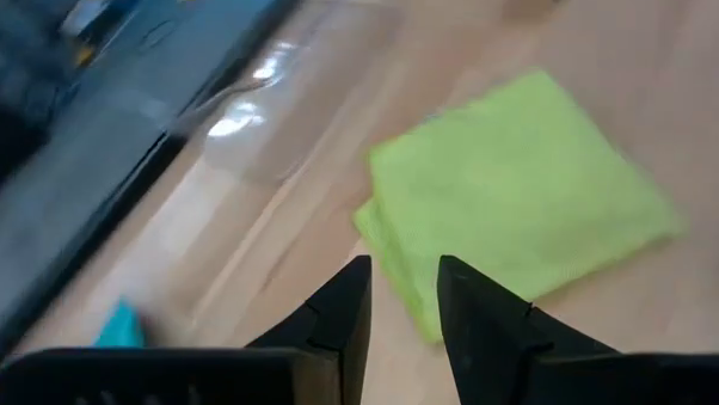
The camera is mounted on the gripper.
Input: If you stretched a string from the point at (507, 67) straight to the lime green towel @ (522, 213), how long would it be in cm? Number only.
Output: 13.6
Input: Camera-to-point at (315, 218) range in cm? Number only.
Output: 31.3
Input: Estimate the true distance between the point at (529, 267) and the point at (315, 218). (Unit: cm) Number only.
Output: 16.3
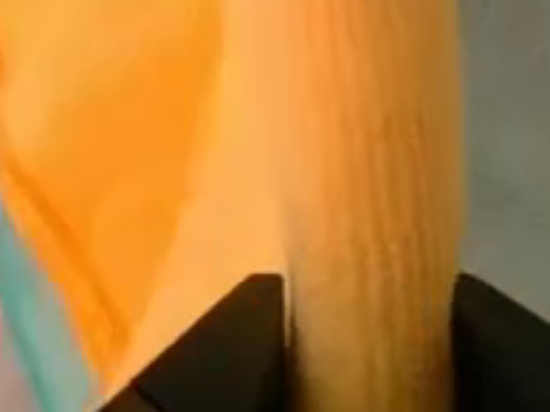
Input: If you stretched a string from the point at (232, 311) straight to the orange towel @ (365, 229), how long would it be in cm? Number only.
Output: 1.6
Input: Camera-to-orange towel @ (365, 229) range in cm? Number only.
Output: 9.4
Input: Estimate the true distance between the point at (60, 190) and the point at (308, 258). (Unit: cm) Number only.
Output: 14.1
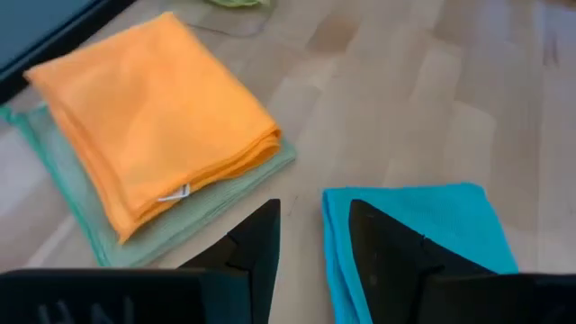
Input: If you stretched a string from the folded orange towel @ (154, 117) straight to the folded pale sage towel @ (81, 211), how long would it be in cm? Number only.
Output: 9.7
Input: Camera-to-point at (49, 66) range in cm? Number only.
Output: 25.9
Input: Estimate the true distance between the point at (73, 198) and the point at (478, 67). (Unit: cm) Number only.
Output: 45.9
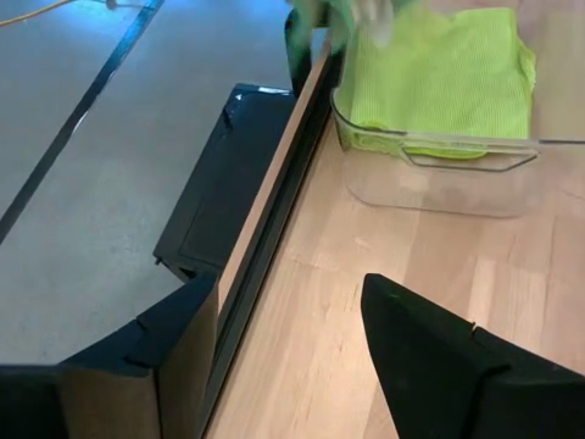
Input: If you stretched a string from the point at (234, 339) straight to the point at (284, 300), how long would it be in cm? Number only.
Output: 4.9
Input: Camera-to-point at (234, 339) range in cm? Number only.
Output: 28.9
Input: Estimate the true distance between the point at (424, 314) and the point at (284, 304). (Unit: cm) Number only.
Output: 23.4
